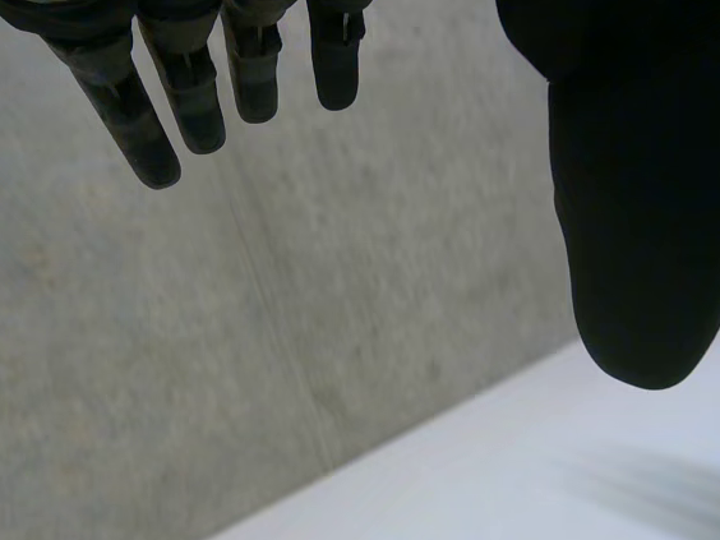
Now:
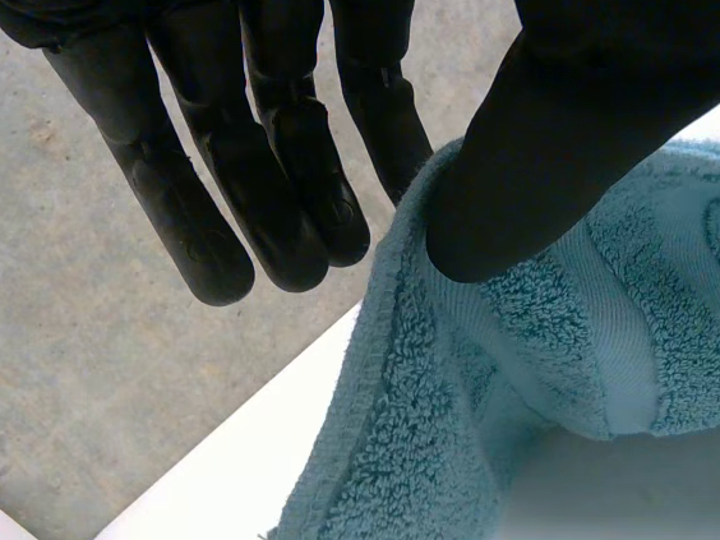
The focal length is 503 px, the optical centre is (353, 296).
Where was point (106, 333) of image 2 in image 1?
[16, 468]
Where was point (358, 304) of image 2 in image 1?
[289, 498]
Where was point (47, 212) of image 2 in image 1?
[8, 332]
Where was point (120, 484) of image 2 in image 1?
out of view
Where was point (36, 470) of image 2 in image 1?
out of view
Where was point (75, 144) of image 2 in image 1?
[64, 275]
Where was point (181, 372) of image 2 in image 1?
[80, 528]
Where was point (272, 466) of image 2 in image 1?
out of view
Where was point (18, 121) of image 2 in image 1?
[18, 242]
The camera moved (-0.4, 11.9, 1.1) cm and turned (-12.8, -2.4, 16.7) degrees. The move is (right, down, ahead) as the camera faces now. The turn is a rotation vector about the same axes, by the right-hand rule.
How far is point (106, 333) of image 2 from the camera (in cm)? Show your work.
In image 1: (16, 468)
Lens distortion: small
Without the rotation = (16, 468) rotated by (12.8, 2.4, -16.7) degrees = (108, 426)
Disparity in y = 426 - 333 = 93 px
Pixels from centre = 426 - 296 = 130 px
Depth = (focal length * move down - pixels from centre * move ahead) / disparity = (503 * 11.9 - 130 * 1.1) / 93 = (5985.7 - 143) / 93 = 5842.7 / 93 = 62.8 cm
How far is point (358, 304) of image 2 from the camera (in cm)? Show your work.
In image 1: (289, 498)
Lens distortion: small
Without the rotation = (289, 498) rotated by (12.8, 2.4, -16.7) degrees = (355, 384)
Disparity in y = 384 - 304 = 80 px
Pixels from centre = 384 - 296 = 88 px
Depth = (focal length * move down - pixels from centre * move ahead) / disparity = (503 * 11.9 - 88 * 1.1) / 80 = (5985.7 - 96.8) / 80 = 5888.9 / 80 = 73.6 cm
